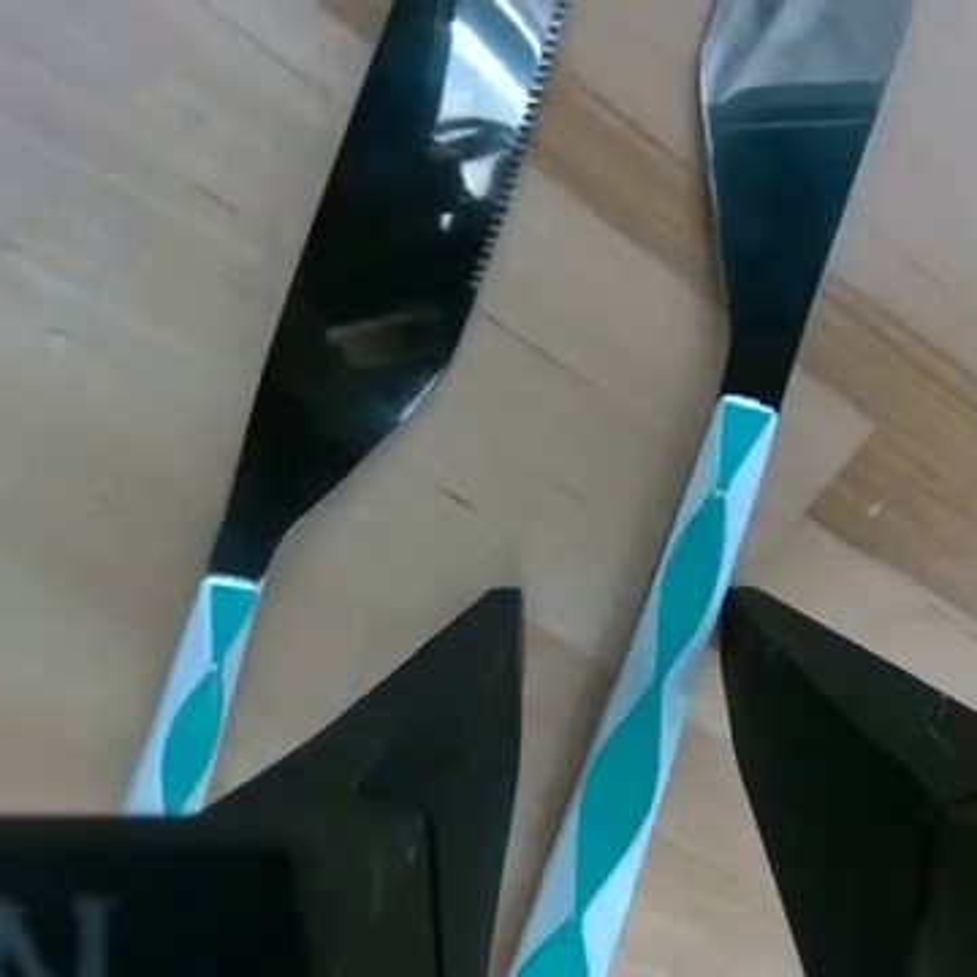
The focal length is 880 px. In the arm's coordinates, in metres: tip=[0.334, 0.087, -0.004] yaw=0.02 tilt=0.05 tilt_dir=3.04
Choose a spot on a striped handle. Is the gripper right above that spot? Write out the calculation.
Striped handle: at (706, 554)
Going straight down, the gripper lands at: (639, 632)
Gap right in the picture: about 0.008 m
Gap up in the picture: about 0.011 m
Picture right, in the arm's axes = (cos(yaw), sin(yaw)) = (cos(0.02), sin(0.02)) = (1.000, 0.020)
Picture up, in the arm's axes = (-sin(yaw), cos(yaw)) = (-0.020, 1.000)
Move = gap right * picture right + gap up * picture up = 0.008 * (1.000, 0.020) + 0.011 * (-0.020, 1.000) = (0.008, 0.011) m
Goal = tip + move = (0.334, 0.087) + (0.008, 0.011) = (0.342, 0.098) m
Distance to move = sqrt(0.008^2 + 0.011^2) = 0.014 m
Lined up (within 0.02 m)? 0.014 < 0.02, so yes
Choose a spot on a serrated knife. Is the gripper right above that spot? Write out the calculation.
Serrated knife: at (362, 299)
Going straight down, the gripper lands at: (639, 632)
Gap right in the picture: about -0.031 m
Gap up in the picture: about 0.041 m
Picture right, in the arm's axes = (cos(yaw), sin(yaw)) = (cos(0.02), sin(0.02)) = (1.000, 0.020)
Picture up, in the arm's axes = (-sin(yaw), cos(yaw)) = (-0.020, 1.000)
Move = gap right * picture right + gap up * picture up = -0.031 * (1.000, 0.020) + 0.041 * (-0.020, 1.000) = (-0.032, 0.040) m
Goal = tip + move = (0.334, 0.087) + (-0.032, 0.040) = (0.302, 0.127) m
Distance to move = sqrt((-0.032)^2 + 0.040^2) = 0.051 m
Lined up (within 0.02 m)? 0.051 >= 0.02, so no
